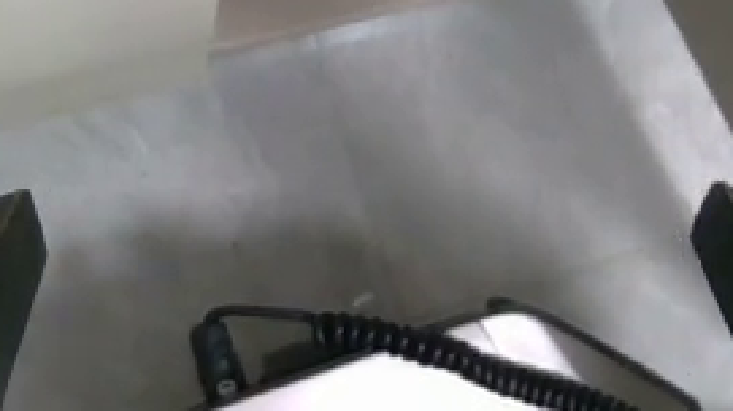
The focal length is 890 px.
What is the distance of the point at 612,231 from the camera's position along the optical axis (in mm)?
831

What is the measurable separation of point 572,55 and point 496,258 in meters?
0.210

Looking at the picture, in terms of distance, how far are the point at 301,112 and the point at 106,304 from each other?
0.772ft

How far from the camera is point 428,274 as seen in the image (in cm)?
78.2

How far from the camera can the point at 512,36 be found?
2.764 ft

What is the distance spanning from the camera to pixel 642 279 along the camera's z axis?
830 mm

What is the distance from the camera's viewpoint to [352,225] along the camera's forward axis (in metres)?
0.773

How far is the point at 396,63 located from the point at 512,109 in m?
0.116

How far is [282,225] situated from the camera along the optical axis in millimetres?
758

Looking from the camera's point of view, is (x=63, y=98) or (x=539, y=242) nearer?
(x=63, y=98)

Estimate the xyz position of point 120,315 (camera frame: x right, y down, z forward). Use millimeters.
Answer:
(-203, 90, 711)

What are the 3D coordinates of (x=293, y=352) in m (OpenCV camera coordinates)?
(-0.045, 0.090, 0.530)

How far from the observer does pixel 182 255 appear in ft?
2.402

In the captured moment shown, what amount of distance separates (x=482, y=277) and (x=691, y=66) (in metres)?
0.300

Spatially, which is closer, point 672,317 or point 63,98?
point 63,98

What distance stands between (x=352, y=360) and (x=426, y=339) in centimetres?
4.4

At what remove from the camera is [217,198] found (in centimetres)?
74.8

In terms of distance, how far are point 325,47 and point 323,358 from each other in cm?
36.1

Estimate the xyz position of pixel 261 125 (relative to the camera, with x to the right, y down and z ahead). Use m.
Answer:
(-0.093, -0.069, 0.768)

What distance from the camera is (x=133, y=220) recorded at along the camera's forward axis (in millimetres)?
726
